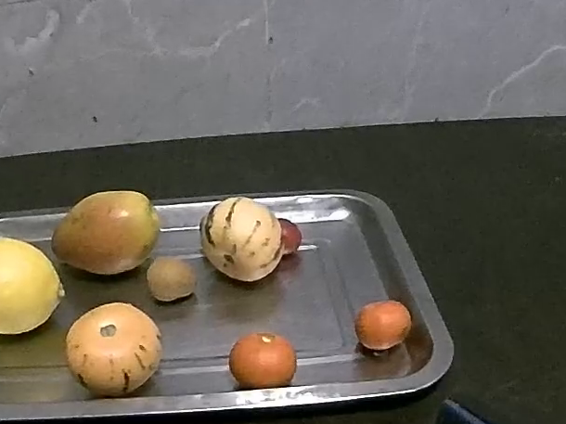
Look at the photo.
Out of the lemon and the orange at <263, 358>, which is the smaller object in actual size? orange
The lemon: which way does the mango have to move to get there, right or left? left
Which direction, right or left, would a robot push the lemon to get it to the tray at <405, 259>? right
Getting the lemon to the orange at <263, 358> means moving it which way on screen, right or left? right
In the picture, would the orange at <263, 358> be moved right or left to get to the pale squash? left
